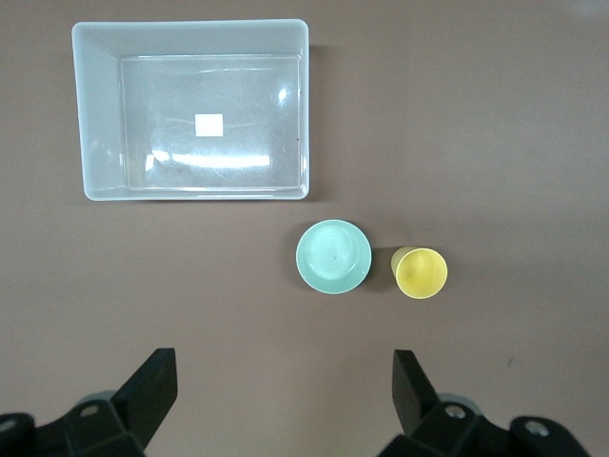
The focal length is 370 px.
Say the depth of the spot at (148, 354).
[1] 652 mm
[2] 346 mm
1
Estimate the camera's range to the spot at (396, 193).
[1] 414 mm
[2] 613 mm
2
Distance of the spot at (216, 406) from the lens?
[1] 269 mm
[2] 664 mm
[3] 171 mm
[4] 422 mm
2
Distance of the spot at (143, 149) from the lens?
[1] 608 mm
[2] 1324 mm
1
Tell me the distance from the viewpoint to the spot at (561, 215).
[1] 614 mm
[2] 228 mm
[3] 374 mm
1
